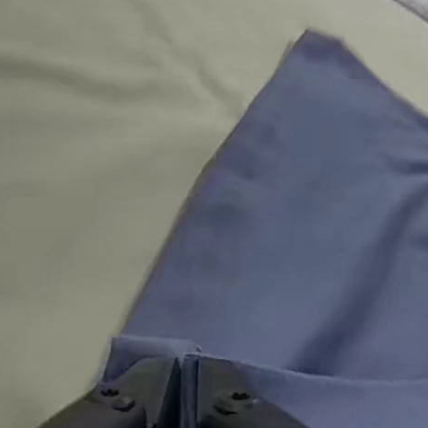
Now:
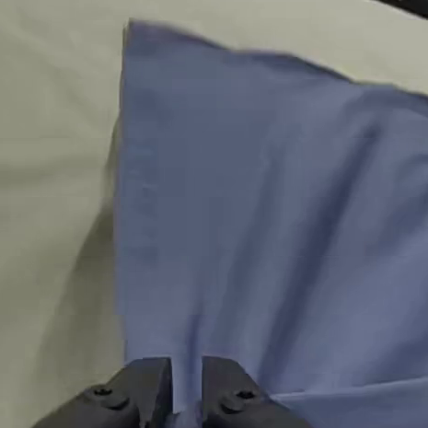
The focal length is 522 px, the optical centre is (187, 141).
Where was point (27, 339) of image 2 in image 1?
[117, 250]
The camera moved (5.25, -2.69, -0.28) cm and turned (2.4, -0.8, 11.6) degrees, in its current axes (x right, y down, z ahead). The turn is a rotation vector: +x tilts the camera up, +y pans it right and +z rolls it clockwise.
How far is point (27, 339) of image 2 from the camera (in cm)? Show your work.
Match in image 1: (117, 250)
Lens distortion: too large to triangulate
Depth ≈ 20.2 cm
